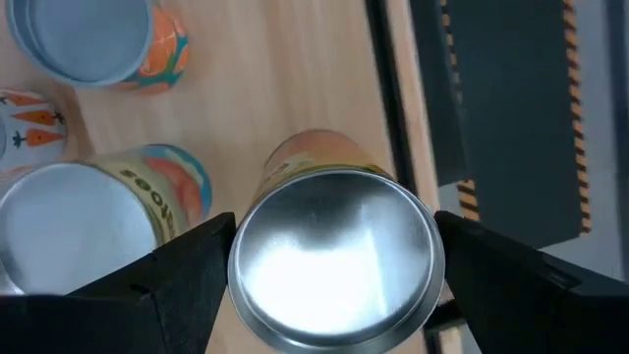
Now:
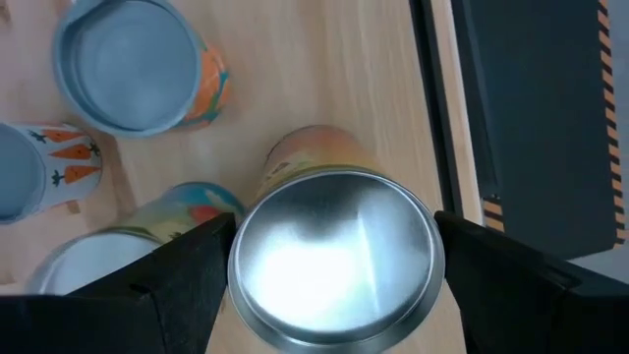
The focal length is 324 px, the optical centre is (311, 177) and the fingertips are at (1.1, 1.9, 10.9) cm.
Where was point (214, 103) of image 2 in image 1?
[172, 65]
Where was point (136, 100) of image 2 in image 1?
[90, 51]
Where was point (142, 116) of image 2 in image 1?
[94, 68]
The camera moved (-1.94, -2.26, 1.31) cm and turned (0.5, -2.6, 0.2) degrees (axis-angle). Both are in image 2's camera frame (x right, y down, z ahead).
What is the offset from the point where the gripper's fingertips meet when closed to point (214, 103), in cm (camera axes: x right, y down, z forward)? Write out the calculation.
Same point in image 1: (172, 65)
Lens distortion: small
Without the rotation = (172, 65) rotated by (-0.5, 2.6, -0.2) degrees = (189, 71)
Parallax in y = 71 − 103 = -32 px
Pixels from centre = 71 − 177 = -106 px
Depth = (focal length × move down − pixels from centre × move ahead) ÷ parallax = (324 × (-2.26) − (-106) × 1.31) ÷ (-32) = (-732.24 − (-138.86)) ÷ (-32) = -593.38 ÷ (-32) = 18.5 cm
Right of the camera = (x − centre x) × depth ÷ focal length = (214 − 311) × 18.5 ÷ 324 = -5.5 cm
Down from the camera = (y − centre y) × depth ÷ focal length = (103 − 177) × 18.5 ÷ 324 = -4.2 cm
From the fingertips = (right, down, depth) − fingertips = (-5.5, -4.2, 18.5) − (1.1, 1.9, 10.9) = (-6.6, -6.1, 7.6) cm
Between the fingers? no
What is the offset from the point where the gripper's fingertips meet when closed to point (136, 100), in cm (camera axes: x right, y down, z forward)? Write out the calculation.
Same point in image 1: (90, 51)
Lens distortion: small
Without the rotation = (90, 51) rotated by (-0.5, 2.6, -0.2) degrees = (111, 59)
Parallax in y = 59 − 100 = -41 px
Pixels from centre = 59 − 177 = -118 px
Depth = (focal length × move down − pixels from centre × move ahead) ÷ parallax = (324 × (-2.26) − (-118) × 1.31) ÷ (-41) = (-732.24 − (-154.58)) ÷ (-41) = -577.66 ÷ (-41) = 14.1 cm
Right of the camera = (x − centre x) × depth ÷ focal length = (136 − 311) × 14.1 ÷ 324 = -7.6 cm
Down from the camera = (y − centre y) × depth ÷ focal length = (100 − 177) × 14.1 ÷ 324 = -3.4 cm
From the fingertips = (right, down, depth) − fingertips = (-7.6, -3.4, 14.1) − (1.1, 1.9, 10.9) = (-8.7, -5.3, 3.2) cm
Between the fingers? no
